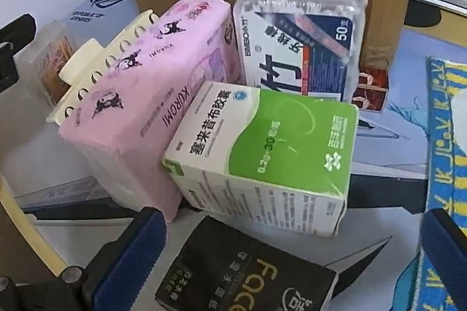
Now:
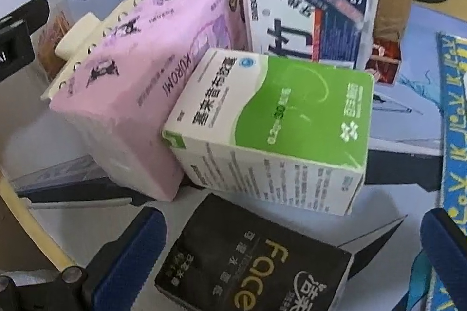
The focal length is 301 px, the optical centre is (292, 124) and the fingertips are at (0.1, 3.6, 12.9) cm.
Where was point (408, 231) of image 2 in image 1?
[392, 252]
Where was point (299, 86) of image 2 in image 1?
[288, 119]
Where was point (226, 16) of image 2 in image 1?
[222, 49]
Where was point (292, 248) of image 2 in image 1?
[281, 267]
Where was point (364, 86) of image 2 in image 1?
[349, 118]
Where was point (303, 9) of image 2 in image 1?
[292, 45]
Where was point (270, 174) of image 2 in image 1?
[261, 200]
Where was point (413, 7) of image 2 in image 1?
[403, 32]
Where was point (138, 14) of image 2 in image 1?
[139, 47]
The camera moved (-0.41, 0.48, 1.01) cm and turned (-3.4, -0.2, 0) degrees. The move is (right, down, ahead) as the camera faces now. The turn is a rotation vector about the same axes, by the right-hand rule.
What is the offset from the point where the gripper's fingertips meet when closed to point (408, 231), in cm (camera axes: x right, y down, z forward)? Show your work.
Match in image 1: (392, 252)
Lens distortion: too large to triangulate
Depth by eye: about 12.4 cm
Right of the camera: about 5.3 cm
Down from the camera: about 4.9 cm
Offset = (right, down, depth) - fingertips = (5.3, 4.9, 12.4) - (0.1, 3.6, 12.9) = (5.2, 1.3, -0.5) cm
Would closing now pinch that exact spot? no
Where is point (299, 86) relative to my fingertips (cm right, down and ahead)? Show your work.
Match in image 1: (288, 119)
Lens distortion: small
Corrected for the turn = (288, 119) rotated by (3.4, 0.2, 0) degrees = (289, 101)
Disparity in y = 101 - 86 = 15 px
Pixels from centre = 101 - 124 = -23 px
Depth = (focal length * move down - pixels from centre * move ahead) / disparity = (301 * 0.48 - (-23) * 1.01) / 15 = (144.48 - (-23.23)) / 15 = 167.71 / 15 = 11.2 cm
Right of the camera = (x - centre x) * depth / focal length = (299 - 292) * 11.2 / 301 = 0.3 cm
Down from the camera = (y - centre y) * depth / focal length = (86 - 124) * 11.2 / 301 = -1.4 cm
Offset = (right, down, depth) - fingertips = (0.3, -1.4, 11.2) - (0.1, 3.6, 12.9) = (0.2, -5.0, -1.7) cm
Would closing now pinch that exact spot? no
